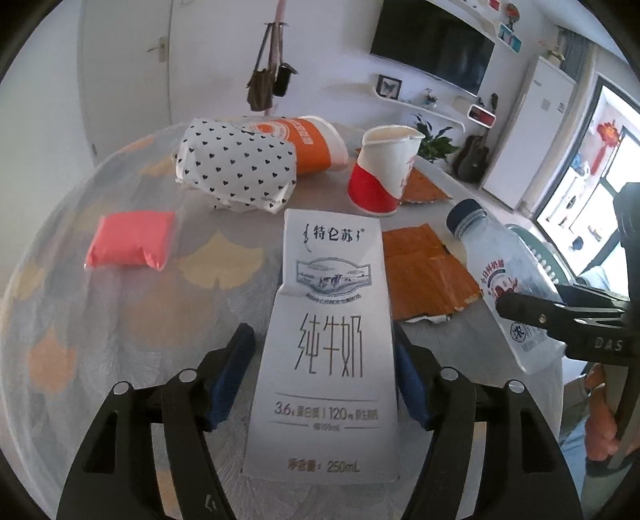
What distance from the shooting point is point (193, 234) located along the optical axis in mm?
139

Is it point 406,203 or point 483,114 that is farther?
point 483,114

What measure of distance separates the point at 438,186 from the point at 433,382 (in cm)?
24.3

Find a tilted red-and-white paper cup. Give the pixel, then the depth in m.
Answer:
(382, 176), 0.165 m

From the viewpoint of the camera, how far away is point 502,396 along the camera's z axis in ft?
0.19

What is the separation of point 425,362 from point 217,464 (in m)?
0.09

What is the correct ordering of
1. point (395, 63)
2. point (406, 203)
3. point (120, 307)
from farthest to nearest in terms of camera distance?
point (395, 63) → point (406, 203) → point (120, 307)

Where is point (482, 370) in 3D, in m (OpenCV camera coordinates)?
(0.099, 0.064, 0.115)

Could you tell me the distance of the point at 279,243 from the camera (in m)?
0.15

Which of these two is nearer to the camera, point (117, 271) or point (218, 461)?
point (218, 461)

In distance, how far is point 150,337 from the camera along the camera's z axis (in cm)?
9.4

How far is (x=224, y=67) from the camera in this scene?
1.09 m

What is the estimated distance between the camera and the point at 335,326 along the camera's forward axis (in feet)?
0.30

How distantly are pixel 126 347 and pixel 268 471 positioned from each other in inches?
3.51

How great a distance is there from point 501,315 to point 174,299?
0.19 m

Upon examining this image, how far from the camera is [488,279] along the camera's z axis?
0.485 ft

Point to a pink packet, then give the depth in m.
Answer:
(130, 240), 0.113 m

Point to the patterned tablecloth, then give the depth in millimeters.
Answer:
[120, 320], 94 millimeters

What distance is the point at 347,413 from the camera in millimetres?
72

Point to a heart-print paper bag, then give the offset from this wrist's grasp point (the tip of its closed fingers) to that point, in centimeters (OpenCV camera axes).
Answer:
[236,172], offset (-5.3, -9.4, 1.4)

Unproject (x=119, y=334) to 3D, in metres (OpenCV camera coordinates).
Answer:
(-0.101, 0.035, 0.090)
